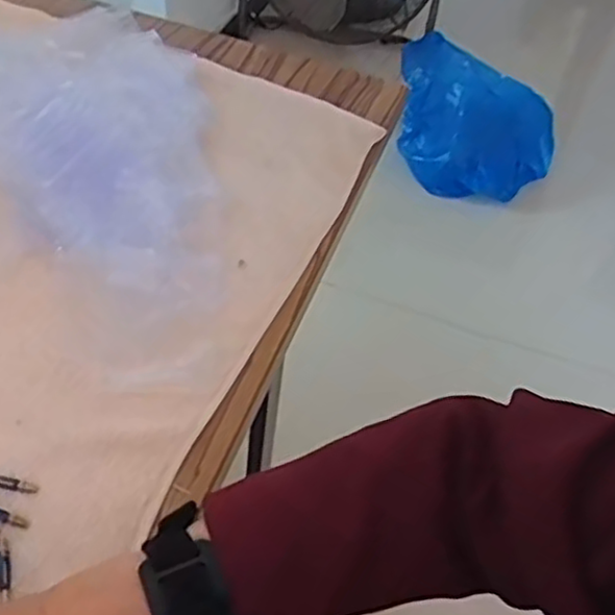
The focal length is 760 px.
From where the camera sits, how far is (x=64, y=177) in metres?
0.528

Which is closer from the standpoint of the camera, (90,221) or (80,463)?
(80,463)

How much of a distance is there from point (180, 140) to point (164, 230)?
94 mm

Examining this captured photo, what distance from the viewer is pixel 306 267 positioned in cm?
57.2

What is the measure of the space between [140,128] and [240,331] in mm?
189

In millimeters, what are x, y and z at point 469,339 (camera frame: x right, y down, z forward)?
(335, 66, 1585)

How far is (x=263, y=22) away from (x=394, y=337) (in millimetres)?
1083

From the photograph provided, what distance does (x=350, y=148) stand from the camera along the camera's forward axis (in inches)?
25.59

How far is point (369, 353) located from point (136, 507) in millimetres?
1105

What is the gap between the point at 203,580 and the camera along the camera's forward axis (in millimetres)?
344

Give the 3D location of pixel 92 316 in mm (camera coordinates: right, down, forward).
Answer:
(-147, 6, 516)

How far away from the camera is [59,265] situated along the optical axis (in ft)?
1.764

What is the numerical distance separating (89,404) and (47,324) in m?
0.072

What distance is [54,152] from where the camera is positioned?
0.535m

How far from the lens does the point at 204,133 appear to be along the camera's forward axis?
0.631m

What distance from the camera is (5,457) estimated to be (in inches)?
17.79

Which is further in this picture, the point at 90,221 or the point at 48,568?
the point at 90,221

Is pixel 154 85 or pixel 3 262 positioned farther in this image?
pixel 154 85

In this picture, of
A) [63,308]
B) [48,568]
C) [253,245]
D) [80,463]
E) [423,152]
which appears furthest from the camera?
[423,152]

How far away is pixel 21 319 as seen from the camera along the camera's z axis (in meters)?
0.516

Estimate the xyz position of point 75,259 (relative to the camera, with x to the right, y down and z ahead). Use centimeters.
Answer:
(-16.4, -3.4, 53.4)

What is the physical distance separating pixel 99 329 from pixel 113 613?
0.225m

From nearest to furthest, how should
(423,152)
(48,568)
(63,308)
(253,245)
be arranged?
(48,568) → (63,308) → (253,245) → (423,152)
